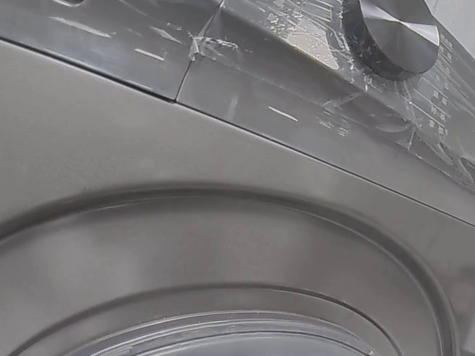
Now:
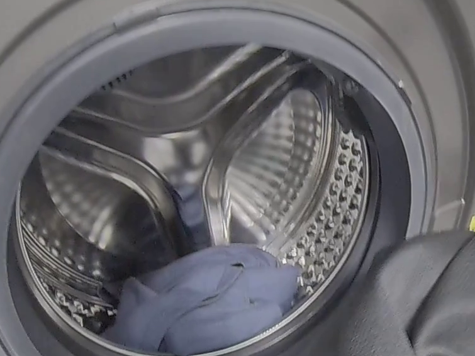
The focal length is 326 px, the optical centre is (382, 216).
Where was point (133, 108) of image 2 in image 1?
hidden
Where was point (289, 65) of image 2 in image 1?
hidden
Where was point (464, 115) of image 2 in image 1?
[438, 345]
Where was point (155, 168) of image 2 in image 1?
hidden
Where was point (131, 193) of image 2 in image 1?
out of view
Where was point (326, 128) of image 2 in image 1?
hidden
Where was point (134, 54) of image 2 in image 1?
out of view
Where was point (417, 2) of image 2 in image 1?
[389, 272]
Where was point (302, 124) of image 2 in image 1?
hidden
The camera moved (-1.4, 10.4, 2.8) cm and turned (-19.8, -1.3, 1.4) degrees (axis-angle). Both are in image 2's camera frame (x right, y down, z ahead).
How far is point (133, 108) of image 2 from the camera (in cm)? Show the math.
Match in image 1: hidden, so can't triangulate
Depth by eye ~ 32.1 cm
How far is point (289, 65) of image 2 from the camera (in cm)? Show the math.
Match in image 1: hidden, so can't triangulate
Depth by eye ~ 43.9 cm
